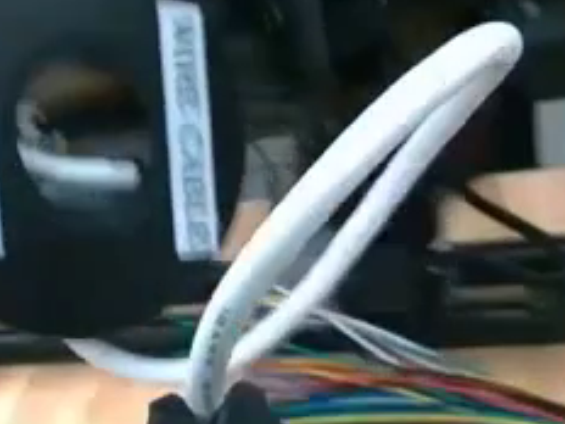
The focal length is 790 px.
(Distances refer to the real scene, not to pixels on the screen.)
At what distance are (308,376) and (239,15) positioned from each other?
0.278 meters

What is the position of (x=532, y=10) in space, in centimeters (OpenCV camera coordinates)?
(4.2, -3.4, 15.1)

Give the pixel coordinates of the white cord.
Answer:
[332,193]

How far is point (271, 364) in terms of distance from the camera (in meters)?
0.429

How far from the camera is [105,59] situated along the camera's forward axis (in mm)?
131

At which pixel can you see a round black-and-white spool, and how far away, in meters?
[49,130], 0.134 meters

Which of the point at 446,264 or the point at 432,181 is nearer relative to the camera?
the point at 432,181

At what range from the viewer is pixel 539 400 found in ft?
1.200

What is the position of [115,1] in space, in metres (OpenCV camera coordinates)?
(-0.028, -0.035, 0.134)

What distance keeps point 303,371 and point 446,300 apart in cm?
8.5

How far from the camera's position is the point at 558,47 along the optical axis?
14.4 cm

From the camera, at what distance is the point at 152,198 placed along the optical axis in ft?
0.446

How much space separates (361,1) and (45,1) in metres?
0.069

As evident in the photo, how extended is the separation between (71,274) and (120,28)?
0.138 feet

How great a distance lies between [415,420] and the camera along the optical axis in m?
0.370

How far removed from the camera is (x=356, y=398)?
39.1cm

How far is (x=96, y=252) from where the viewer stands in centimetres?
12.9
